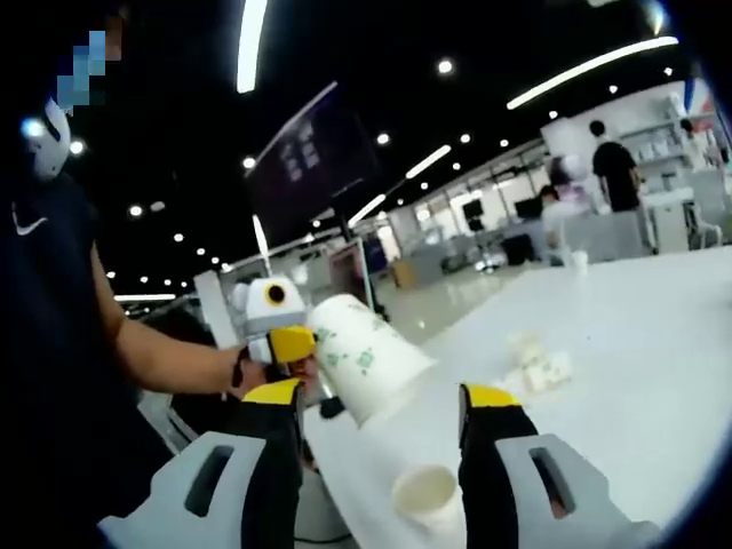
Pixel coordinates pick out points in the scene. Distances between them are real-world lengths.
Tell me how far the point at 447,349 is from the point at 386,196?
5.39 m

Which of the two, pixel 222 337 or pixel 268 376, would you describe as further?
pixel 222 337

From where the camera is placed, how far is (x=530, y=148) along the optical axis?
3.89 metres

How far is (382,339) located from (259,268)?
632.1 centimetres

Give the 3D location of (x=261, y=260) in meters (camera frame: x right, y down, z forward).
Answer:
(-3.035, -0.435, 5.729)

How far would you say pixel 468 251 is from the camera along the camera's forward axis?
5.05 m

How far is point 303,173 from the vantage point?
0.69 meters

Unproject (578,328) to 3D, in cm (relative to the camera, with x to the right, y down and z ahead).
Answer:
(50.0, 13.0, 44.7)

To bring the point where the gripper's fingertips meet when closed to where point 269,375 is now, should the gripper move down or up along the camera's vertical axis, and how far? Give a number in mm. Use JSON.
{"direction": "down", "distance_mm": 52}

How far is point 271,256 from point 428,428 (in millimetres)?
5942

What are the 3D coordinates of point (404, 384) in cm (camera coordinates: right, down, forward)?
(1.3, 5.6, 11.7)

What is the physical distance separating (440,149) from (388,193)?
6.333 ft

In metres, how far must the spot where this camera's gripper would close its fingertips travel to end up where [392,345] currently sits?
0.02

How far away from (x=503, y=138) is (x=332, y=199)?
510.2 cm

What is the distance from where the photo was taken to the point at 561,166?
6.804 feet

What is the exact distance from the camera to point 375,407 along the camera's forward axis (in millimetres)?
112

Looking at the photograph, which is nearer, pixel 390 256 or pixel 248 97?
pixel 248 97

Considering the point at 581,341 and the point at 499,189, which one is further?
the point at 499,189

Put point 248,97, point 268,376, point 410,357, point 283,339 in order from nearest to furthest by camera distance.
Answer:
point 410,357 < point 283,339 < point 268,376 < point 248,97

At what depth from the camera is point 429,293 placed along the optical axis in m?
4.74

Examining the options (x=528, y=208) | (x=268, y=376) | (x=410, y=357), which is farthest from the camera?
(x=528, y=208)

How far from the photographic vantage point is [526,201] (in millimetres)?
4159

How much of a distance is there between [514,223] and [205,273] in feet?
23.34

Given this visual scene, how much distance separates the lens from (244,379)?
0.23 metres

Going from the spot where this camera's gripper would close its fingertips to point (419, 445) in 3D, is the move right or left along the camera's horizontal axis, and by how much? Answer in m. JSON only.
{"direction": "right", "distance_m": 0.059}

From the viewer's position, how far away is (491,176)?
187.64 inches

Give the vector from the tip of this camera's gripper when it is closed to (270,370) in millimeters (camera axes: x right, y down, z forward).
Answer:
(-129, 45, 103)
